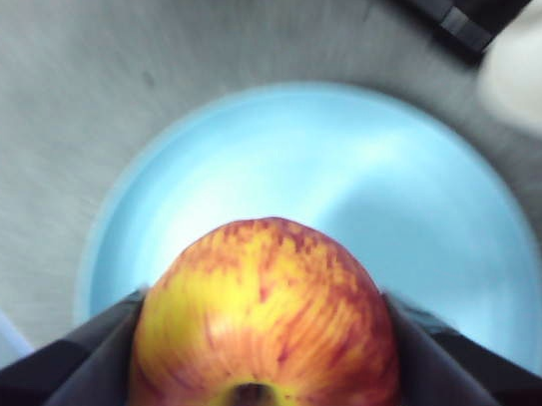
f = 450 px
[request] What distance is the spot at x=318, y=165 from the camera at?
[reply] about 218 millimetres
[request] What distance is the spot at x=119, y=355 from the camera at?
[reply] about 102 millimetres
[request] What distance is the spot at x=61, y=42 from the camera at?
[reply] about 261 millimetres
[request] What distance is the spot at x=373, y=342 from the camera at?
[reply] about 94 millimetres
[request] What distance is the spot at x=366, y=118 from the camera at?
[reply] about 207 millimetres
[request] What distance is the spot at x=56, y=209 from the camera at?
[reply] about 249 millimetres
